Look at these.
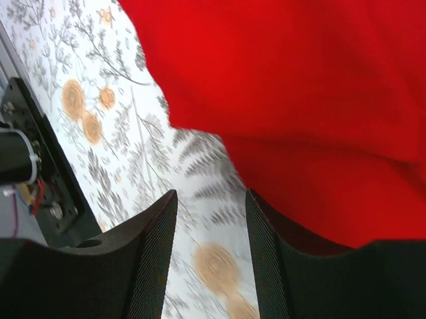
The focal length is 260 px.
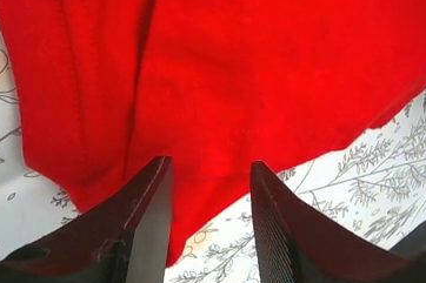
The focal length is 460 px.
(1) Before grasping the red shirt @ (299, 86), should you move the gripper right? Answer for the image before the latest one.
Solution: Yep.
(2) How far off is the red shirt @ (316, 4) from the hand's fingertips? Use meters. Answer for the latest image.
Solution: 0.077
